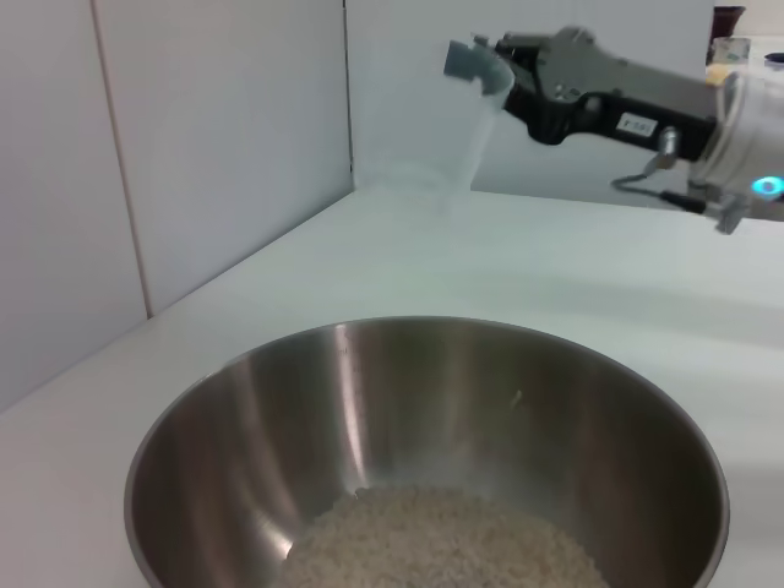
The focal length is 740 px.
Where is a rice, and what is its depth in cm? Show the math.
Location: (385, 538)
Edge pixels: (303, 537), (570, 537)
Size in the image = 570 - 303 = 267 px
True size ~ 12.7 cm
Distance = focal length * true size / size in the image = 740 * 12.7 / 267 = 35.2 cm
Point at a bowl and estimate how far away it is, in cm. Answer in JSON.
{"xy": [512, 415], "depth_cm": 38.4}
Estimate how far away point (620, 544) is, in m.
0.323
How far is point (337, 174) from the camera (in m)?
0.880
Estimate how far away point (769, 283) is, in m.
0.615
